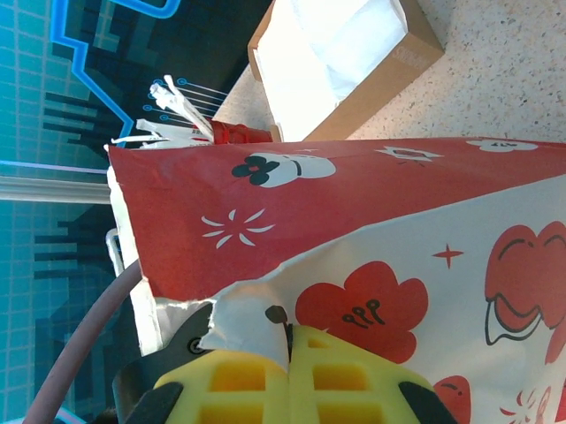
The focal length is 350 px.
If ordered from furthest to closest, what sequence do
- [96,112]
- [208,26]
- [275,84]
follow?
[96,112]
[208,26]
[275,84]

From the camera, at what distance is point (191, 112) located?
0.426m

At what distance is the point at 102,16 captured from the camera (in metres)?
0.507

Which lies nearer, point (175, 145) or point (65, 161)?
point (175, 145)

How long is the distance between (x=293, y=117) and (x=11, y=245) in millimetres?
729

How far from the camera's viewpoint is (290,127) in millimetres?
438

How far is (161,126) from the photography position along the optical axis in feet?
1.331

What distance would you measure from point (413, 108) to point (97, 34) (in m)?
0.489

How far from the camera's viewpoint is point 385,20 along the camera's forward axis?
328 mm

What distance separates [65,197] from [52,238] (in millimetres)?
110

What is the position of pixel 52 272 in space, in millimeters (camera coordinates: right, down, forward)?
(-534, 131, 790)

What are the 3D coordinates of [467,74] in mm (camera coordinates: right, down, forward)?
(165, -127, 308)

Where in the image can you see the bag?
[371, 203]

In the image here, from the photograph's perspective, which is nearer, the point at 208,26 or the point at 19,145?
the point at 208,26

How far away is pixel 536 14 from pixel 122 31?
0.539 m

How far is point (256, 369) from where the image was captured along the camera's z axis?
70 mm

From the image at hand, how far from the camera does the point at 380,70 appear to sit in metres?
0.327

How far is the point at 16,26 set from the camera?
1.622ft
